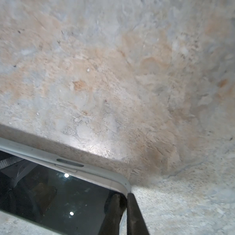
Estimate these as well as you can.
the phone case at 20,148 vertical offset from gripper line, gripper frame (cm; count up as positive) = +2.7
fingertips to the phone case at 20,148 along approach axis (cm) = 2.5
side shift to align with the phone case at 20,148 (cm; positive means right) = -7.7
